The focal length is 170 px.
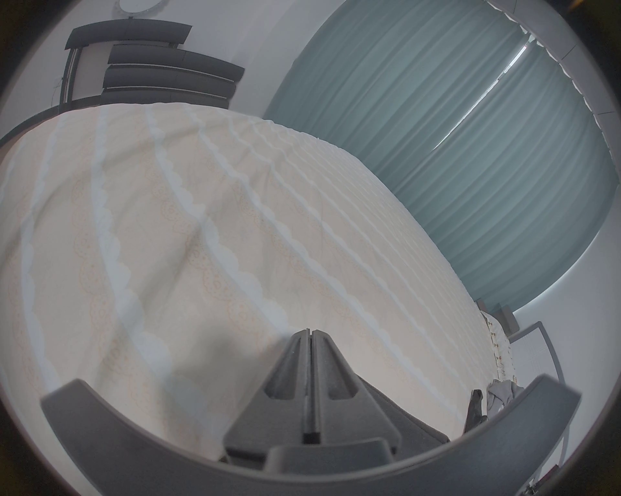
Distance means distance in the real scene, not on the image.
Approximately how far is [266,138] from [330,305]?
0.37 m

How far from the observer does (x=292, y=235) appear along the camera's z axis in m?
0.19

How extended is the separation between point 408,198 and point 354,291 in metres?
1.34

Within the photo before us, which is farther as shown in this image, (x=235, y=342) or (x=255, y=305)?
(x=255, y=305)

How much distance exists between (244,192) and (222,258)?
95 mm

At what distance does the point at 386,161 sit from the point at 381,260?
1281mm

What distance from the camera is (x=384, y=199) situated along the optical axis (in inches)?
25.40

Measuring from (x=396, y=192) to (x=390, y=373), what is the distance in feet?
4.60

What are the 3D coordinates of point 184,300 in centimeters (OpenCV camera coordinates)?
(-7.9, 3.3, 8.9)

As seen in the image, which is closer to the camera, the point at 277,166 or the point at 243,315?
the point at 243,315

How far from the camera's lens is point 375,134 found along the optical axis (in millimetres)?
1164

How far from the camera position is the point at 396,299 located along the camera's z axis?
0.764 ft

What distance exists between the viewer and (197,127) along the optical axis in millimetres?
200

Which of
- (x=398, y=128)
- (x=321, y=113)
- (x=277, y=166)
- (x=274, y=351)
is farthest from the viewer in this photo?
(x=321, y=113)

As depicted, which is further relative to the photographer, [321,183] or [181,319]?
[321,183]

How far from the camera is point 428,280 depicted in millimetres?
392

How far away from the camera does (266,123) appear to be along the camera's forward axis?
38.3 cm

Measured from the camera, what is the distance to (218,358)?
3.23 inches

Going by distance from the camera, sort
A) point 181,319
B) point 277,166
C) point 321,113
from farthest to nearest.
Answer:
point 321,113, point 277,166, point 181,319

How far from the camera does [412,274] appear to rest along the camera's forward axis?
0.33m

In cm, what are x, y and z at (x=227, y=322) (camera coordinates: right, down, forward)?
(-5.3, 4.9, 9.8)

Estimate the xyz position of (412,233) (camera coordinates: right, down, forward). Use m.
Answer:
(0.404, -0.056, 0.595)

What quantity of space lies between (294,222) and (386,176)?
1.36m
